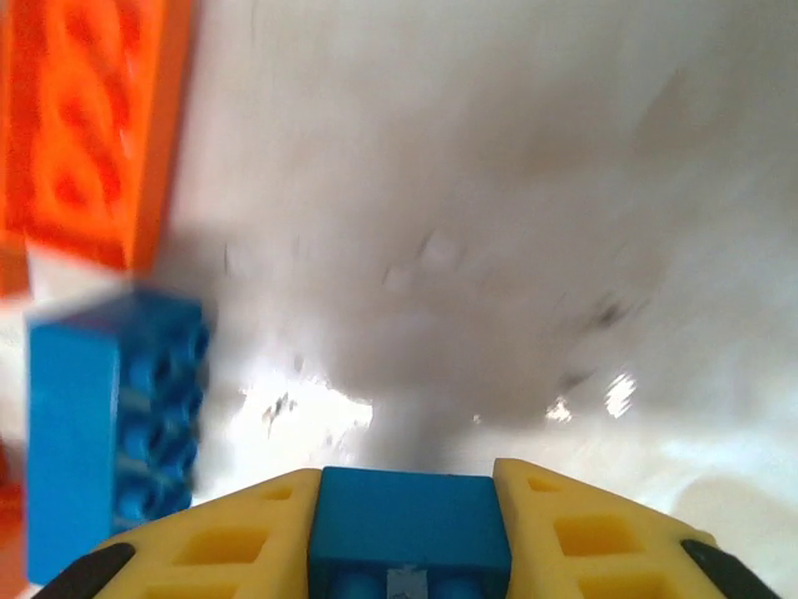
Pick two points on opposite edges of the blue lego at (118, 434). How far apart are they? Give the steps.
Real size ≈ 3.7 cm
Edge pixels: (30, 434), (195, 435)
Size in pixels = √((195 - 30)² + (435 - 434)²) = 165 px
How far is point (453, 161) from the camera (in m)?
0.106
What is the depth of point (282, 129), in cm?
10.8
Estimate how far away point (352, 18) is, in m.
0.101
